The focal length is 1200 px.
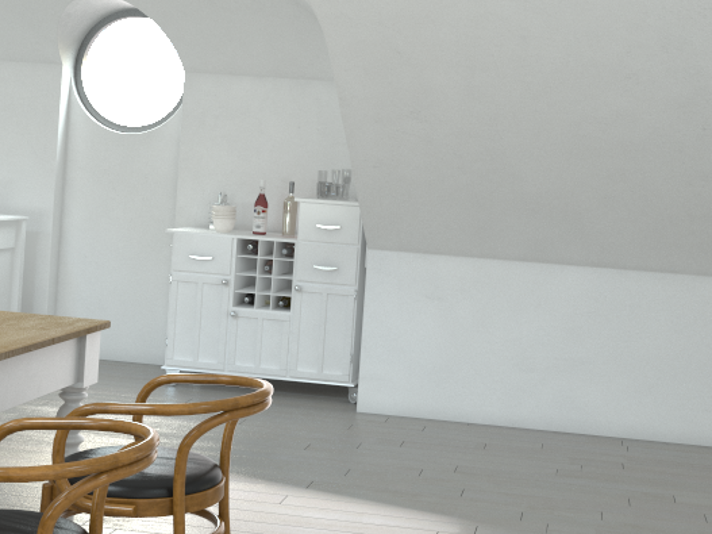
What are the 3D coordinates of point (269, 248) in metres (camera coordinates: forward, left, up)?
(7.22, 0.51, 0.12)

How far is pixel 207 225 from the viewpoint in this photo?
7572 millimetres

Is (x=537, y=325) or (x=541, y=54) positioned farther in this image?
(x=537, y=325)

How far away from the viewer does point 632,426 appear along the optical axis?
6.43 m

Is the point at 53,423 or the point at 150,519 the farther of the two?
the point at 150,519

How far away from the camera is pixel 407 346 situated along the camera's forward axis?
6.64 metres

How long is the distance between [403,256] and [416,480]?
1.63 m

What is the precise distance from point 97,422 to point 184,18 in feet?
15.2

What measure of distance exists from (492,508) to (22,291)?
4.04m

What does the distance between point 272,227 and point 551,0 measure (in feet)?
10.2

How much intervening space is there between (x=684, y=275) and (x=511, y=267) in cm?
93

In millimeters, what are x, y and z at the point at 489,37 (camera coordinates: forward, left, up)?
(5042, -570, 980)

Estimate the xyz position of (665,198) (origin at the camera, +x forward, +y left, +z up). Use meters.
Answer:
(5.78, -1.52, 0.34)

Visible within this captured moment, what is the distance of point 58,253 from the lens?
790 cm

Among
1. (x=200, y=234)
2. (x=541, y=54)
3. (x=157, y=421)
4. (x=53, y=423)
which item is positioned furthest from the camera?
(x=200, y=234)

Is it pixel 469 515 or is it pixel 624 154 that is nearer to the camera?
pixel 469 515

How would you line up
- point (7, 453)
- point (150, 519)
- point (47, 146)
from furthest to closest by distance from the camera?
1. point (47, 146)
2. point (7, 453)
3. point (150, 519)

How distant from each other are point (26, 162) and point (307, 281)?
2.14 m

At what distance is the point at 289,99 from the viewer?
292 inches

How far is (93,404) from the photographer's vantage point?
3196 mm

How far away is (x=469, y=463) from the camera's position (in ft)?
18.7

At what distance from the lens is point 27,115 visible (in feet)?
25.4

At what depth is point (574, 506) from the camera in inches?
199
